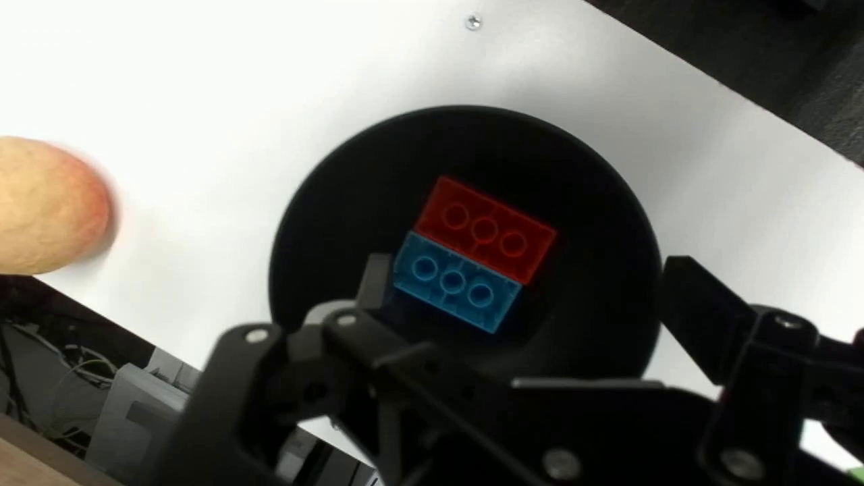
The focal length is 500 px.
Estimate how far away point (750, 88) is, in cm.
99.3
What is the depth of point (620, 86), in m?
0.246
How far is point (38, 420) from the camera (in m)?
1.286
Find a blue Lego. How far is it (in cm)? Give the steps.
Pixel: (451, 282)
Edges: (397, 256), (508, 310)
Apparent span = sqrt((508 - 397)^2 + (310 - 256)^2) = 123 px
Physical span ≈ 6.3 cm
Depth = focal length * physical span / apparent span = 500 * 6.3 / 123 = 25.6 cm
